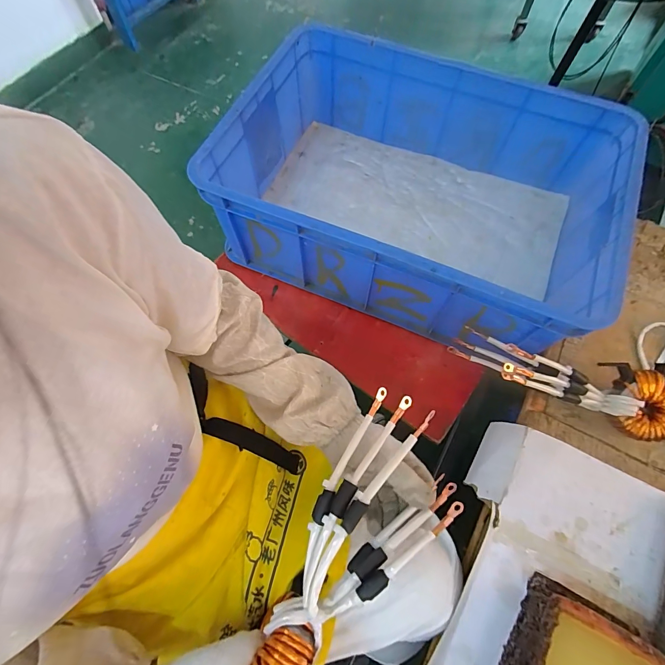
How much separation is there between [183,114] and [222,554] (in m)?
2.148

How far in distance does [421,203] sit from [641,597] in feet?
2.189

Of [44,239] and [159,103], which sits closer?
[44,239]

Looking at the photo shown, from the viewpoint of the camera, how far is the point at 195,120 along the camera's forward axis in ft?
6.371

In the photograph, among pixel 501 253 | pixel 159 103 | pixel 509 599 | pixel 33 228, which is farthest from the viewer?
pixel 159 103

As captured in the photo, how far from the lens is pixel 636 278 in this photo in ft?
2.076

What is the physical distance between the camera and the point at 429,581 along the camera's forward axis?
388mm

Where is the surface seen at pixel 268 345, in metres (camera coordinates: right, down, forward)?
(-0.073, 0.014, 0.419)

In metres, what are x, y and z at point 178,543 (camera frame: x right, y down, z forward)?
(-0.160, 0.219, 0.380)

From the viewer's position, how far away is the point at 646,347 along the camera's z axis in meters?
0.589

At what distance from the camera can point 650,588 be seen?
43.4cm

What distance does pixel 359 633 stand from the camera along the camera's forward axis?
1.220 feet

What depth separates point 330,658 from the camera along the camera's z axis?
14.77 inches

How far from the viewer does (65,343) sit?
0.651ft

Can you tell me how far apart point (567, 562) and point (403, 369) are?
322 mm

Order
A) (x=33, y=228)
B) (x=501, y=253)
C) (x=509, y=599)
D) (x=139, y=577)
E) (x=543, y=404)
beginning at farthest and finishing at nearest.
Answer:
(x=501, y=253)
(x=543, y=404)
(x=509, y=599)
(x=139, y=577)
(x=33, y=228)

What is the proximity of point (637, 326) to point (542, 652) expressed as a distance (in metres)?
0.498

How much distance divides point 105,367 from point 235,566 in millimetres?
286

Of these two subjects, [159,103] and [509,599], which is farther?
[159,103]

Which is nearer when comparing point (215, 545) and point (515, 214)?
point (215, 545)

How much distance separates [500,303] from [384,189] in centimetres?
37.9

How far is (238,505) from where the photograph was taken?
412 millimetres

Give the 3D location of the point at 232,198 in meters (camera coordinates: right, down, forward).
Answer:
(-0.140, -0.186, 0.514)
